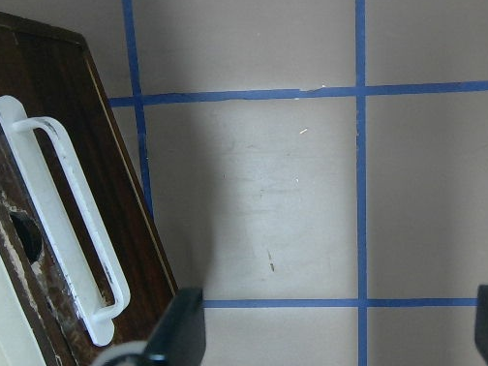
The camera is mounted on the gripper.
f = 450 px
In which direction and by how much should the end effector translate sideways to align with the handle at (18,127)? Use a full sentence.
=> The arm's lateral step to align the jaws with the handle is 22.0 cm left.
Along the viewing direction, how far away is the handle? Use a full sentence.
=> From the viewpoint of this photo, the handle is 32.1 cm away.
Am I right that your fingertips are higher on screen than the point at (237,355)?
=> Yes.
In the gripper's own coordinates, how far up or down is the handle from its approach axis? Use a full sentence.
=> In the wrist view, the vertical jog that puts the tool tip in line with the handle is 4.6 cm up.
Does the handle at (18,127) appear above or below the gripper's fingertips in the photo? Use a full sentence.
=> The handle at (18,127) appears above the gripper's fingertips in the photo.
